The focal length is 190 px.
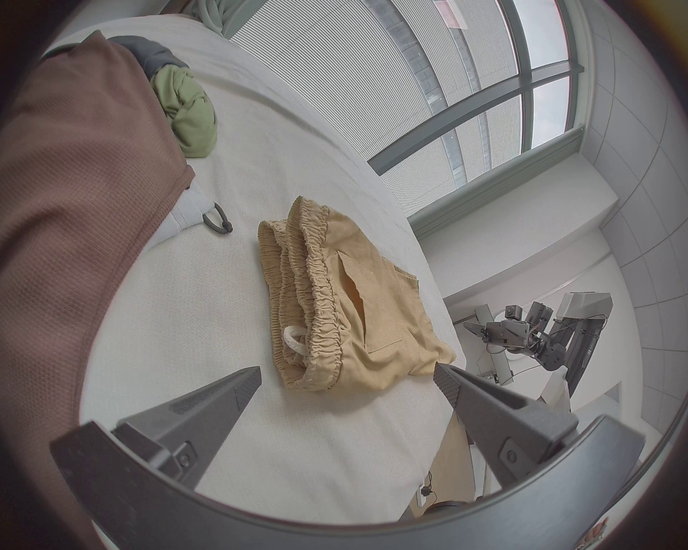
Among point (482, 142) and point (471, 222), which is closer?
point (482, 142)

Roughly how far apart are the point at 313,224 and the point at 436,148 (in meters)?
1.68

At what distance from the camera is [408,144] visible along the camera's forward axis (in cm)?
120.1

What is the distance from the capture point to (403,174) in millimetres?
1451

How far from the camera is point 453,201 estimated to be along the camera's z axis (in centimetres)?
164.5

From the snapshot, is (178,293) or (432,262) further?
(432,262)

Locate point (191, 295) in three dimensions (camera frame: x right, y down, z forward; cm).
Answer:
(-10.2, 1.3, 10.3)

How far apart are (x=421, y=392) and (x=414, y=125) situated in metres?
1.67

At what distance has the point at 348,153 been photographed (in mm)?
765

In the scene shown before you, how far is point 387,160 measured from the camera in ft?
4.24

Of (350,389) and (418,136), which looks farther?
(418,136)

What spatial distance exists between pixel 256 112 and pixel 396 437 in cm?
57.9

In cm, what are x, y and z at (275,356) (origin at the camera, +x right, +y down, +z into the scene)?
(-5.3, 6.2, 13.2)

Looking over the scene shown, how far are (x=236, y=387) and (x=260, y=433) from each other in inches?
2.56

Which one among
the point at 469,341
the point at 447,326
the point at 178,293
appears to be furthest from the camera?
the point at 469,341

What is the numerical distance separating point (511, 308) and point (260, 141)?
57.8 cm

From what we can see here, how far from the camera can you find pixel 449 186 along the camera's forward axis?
1.66 metres

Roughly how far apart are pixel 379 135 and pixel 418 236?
1266mm

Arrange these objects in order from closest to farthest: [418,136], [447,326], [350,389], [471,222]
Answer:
[350,389], [447,326], [418,136], [471,222]

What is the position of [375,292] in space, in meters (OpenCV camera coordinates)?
(0.048, 0.025, 0.280)

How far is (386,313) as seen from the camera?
11.82 inches

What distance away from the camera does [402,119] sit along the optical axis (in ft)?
3.56

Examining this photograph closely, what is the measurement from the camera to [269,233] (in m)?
0.16
